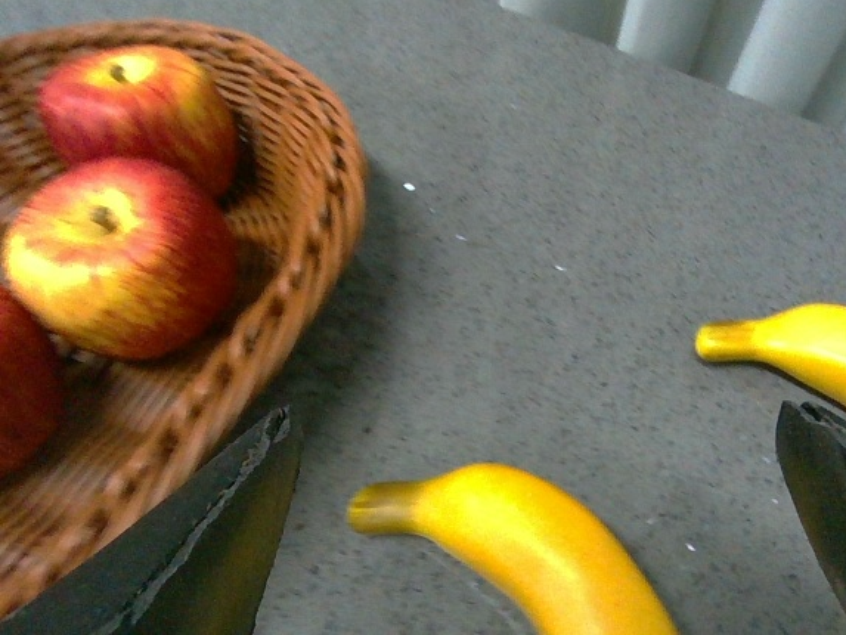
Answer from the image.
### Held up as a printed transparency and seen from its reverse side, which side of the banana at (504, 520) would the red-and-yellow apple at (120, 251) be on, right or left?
right

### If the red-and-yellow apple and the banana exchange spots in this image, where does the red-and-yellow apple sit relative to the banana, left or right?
right

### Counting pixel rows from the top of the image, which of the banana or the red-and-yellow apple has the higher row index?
the banana

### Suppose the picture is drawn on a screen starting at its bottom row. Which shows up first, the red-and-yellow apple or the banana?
the banana

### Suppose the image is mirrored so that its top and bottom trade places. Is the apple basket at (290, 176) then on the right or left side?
left

